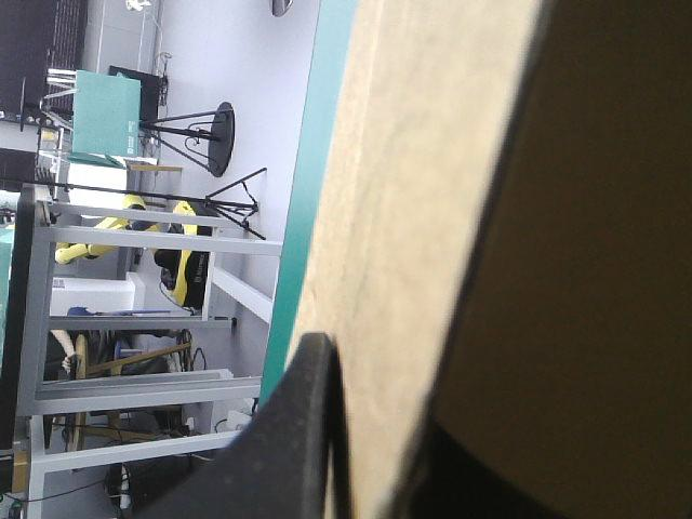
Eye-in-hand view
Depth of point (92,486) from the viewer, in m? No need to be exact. 2.2 m
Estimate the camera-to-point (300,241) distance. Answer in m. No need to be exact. 0.4 m
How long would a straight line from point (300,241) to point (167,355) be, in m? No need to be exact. 2.9 m
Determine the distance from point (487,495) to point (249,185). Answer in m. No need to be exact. 2.5 m
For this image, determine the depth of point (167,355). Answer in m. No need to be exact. 3.1 m
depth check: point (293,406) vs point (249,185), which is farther Point (249,185)
